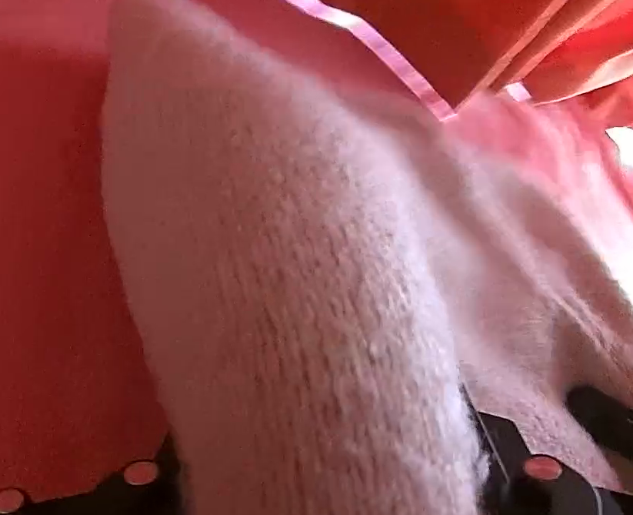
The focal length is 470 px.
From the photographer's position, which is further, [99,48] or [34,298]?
[99,48]

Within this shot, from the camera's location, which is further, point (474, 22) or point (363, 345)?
point (474, 22)

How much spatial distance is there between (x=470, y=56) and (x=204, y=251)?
0.32m

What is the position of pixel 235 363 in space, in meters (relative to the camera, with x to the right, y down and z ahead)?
(-0.015, 0.020, 0.085)

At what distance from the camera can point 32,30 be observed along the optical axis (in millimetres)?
202

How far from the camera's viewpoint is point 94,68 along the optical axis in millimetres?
214

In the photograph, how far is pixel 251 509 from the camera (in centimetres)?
7.2

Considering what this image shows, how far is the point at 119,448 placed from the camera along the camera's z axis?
151mm

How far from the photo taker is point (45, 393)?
145mm

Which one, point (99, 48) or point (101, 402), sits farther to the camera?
point (99, 48)

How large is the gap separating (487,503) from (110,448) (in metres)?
0.13

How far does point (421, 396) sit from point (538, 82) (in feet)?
1.98

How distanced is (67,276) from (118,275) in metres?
0.02

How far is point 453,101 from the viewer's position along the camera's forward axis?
0.37 m

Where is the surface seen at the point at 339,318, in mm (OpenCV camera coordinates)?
(4, 11, 86)

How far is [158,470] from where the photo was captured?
8.4 centimetres

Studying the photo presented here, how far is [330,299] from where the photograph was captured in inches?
3.46

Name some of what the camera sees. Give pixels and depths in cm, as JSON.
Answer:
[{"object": "small cream knitted garment", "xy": [309, 312], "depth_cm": 8.6}]
